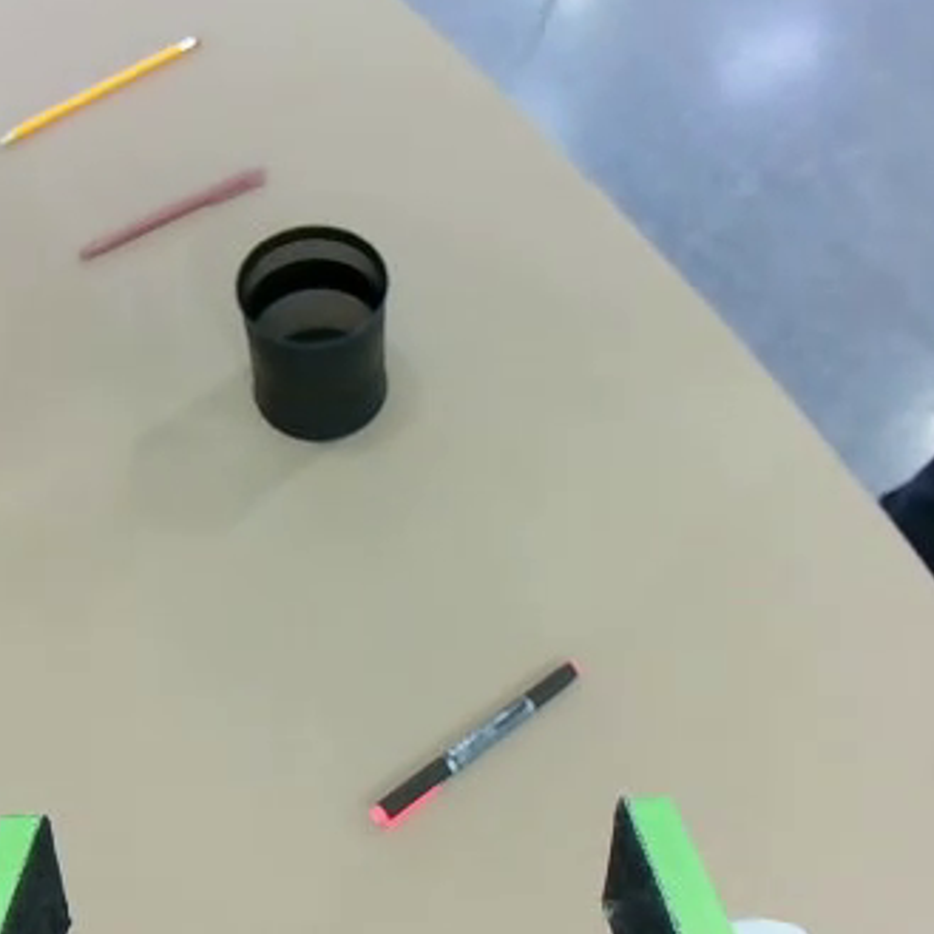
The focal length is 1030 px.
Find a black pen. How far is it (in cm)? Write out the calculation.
Pixel: (503, 725)
Edge pixels: (375, 821), (577, 670)
Size in pixels = √((577 − 375)² + (821 − 670)²) = 252 px
Real size ≈ 13.3 cm
Distance from the camera = focal length × real size ÷ size in pixels = 1030 × 13.3 ÷ 252 = 54.4 cm
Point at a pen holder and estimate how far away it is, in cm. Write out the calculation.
Pixel: (308, 285)
Edge pixels: (313, 228), (313, 438)
Size in pixels = 438 − 228 = 210 px
Real size ≈ 12.1 cm
Distance from the camera = focal length × real size ÷ size in pixels = 1030 × 12.1 ÷ 210 = 59.3 cm
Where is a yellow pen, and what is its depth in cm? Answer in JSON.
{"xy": [183, 46], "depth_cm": 77.3}
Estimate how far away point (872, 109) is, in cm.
203.4
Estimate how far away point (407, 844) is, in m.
0.507
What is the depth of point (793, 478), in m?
0.583
